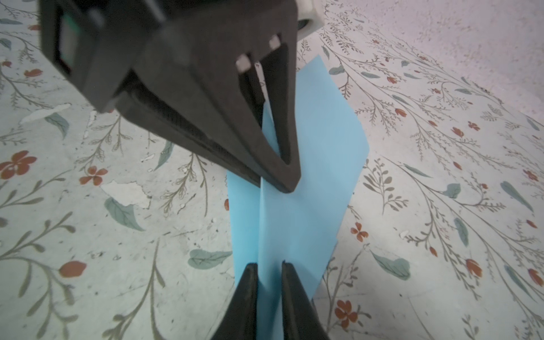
Alignment to the paper at (299, 217), two components please: lateral and vertical. Tell me briefly.
Answer:
1.8 cm to the right and 1.1 cm up should do it.
Where along the depth axis is the paper at (299, 217), counting from the camera? Tell me briefly.
Answer:
It's roughly 11.3 cm from the lens.
